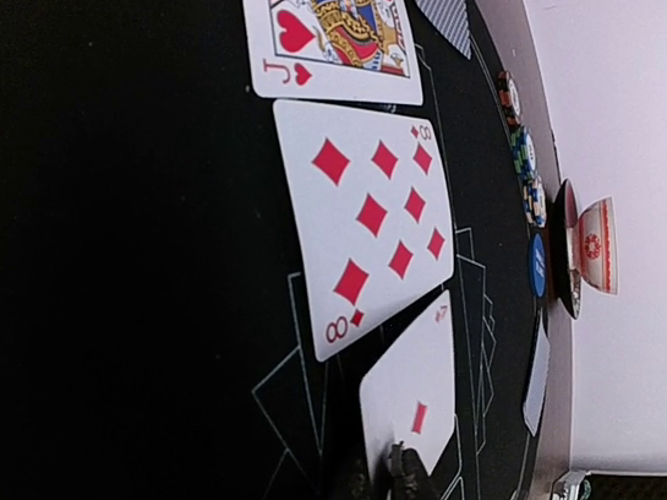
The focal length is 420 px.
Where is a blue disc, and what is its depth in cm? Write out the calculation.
Location: (537, 251)
Opposite edges: (537, 233), (537, 297)
Size in the image = 297 − 233 = 64 px
Actual size ≈ 4.9 cm
Depth = focal length × actual size / size in the image = 420 × 4.9 / 64 = 32.2 cm
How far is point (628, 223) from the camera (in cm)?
49.6
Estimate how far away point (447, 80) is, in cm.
17.9
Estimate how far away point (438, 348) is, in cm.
14.7
